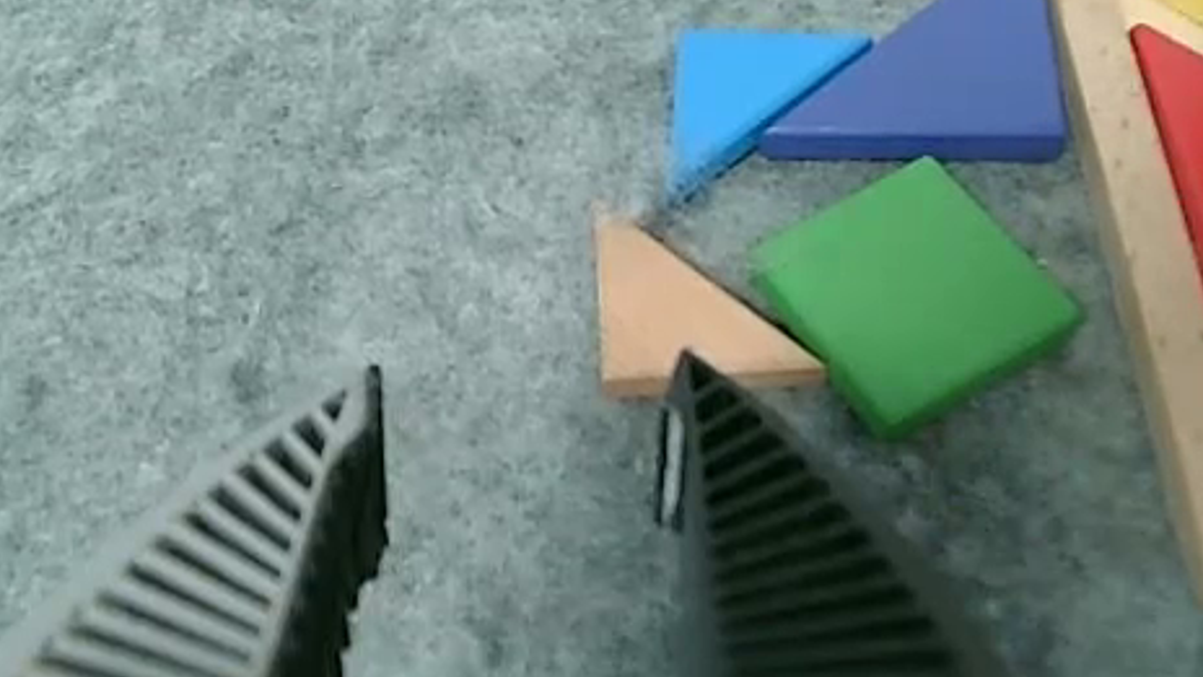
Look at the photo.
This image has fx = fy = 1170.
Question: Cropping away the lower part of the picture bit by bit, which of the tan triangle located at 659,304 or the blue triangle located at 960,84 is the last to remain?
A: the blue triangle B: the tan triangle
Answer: A

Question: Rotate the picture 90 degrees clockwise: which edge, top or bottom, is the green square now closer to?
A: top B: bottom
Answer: B

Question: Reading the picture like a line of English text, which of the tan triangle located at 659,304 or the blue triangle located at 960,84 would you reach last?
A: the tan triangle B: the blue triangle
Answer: B

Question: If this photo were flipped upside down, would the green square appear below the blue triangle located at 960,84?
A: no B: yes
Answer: A

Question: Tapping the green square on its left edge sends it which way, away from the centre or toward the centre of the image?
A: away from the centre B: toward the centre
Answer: A

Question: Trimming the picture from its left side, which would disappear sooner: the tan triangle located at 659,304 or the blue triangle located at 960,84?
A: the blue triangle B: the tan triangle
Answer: B

